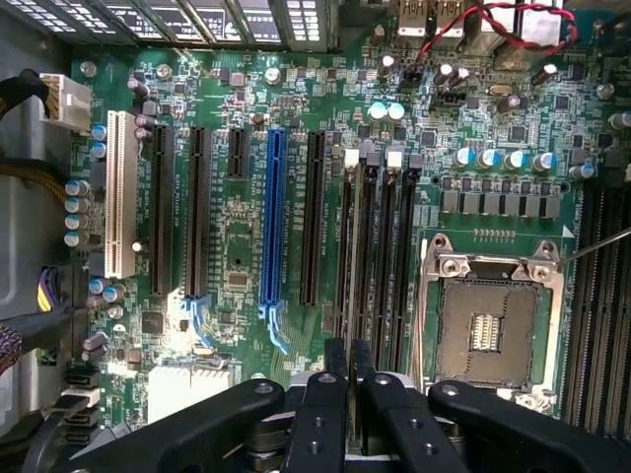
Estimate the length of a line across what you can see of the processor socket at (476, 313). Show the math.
Real span ≈ 7.6 cm
Edge pixels: (418, 310), (560, 318)
Apparent span = √((560 - 418)² + (318 - 310)²) = 142 px
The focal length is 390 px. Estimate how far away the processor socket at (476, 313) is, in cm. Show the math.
Depth = focal length · real span / apparent span = 390 · 7.6 / 142 = 20.9 cm
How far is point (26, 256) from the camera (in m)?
0.192
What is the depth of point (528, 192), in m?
0.199
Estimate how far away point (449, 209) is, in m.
0.199
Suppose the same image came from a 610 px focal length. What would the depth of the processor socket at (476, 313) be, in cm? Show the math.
Depth = focal length · real span / apparent span = 610 · 7.6 / 142 = 32.6 cm
